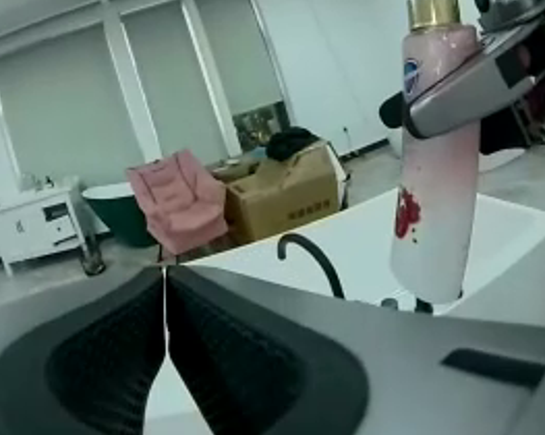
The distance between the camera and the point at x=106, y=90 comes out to 2.9 m.
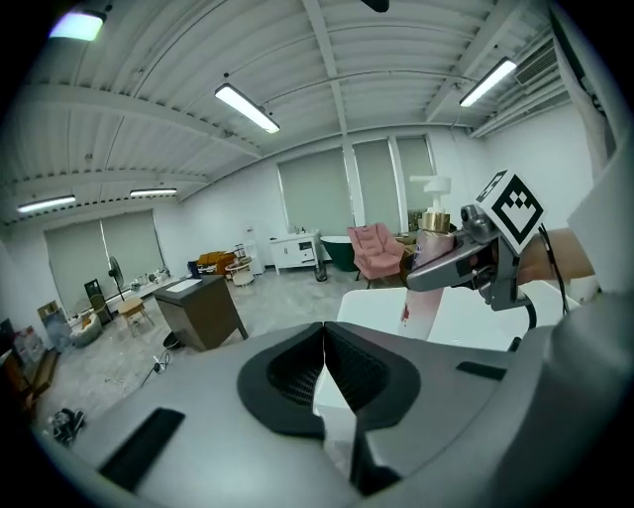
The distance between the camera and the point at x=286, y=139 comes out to 2.7 m.
